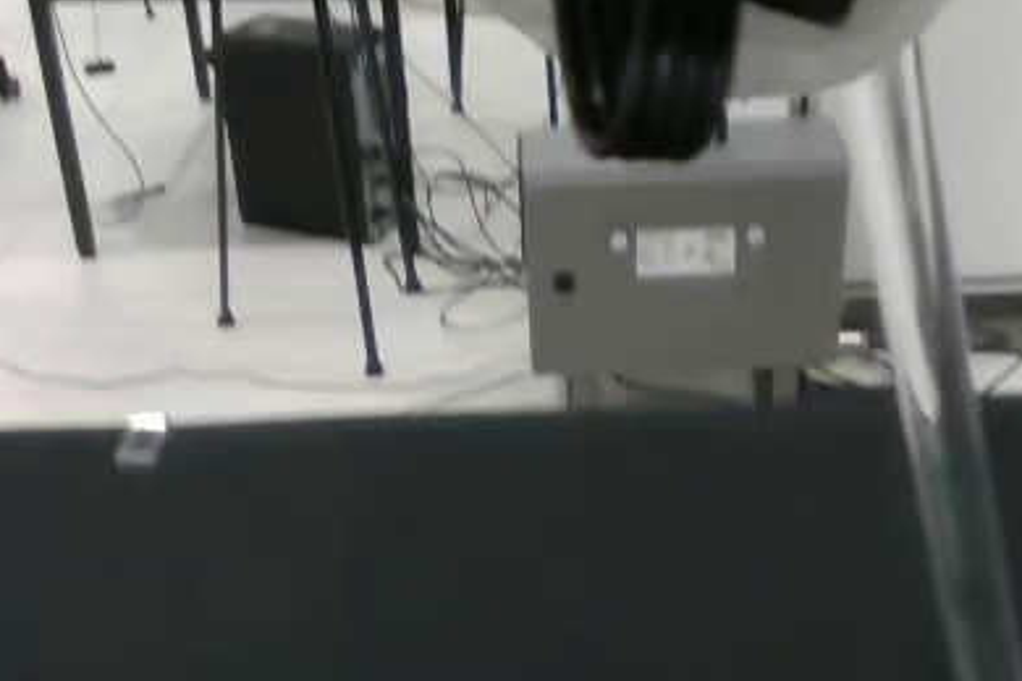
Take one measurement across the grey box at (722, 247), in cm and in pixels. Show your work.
Real span ~ 43.3 cm
Edges: (528, 256), (842, 242)
Span in the image = sqrt((842 - 528)**2 + (256 - 242)**2) = 314 px
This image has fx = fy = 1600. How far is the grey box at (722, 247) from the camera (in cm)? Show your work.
Distance from the camera = focal length * real span / span in the image = 1600 * 43.3 / 314 = 220.6 cm
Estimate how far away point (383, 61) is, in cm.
294.3
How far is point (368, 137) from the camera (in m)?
2.959
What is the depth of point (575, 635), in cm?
63.0
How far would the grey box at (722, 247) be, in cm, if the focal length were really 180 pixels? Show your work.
Distance from the camera = focal length * real span / span in the image = 180 * 43.3 / 314 = 24.8 cm
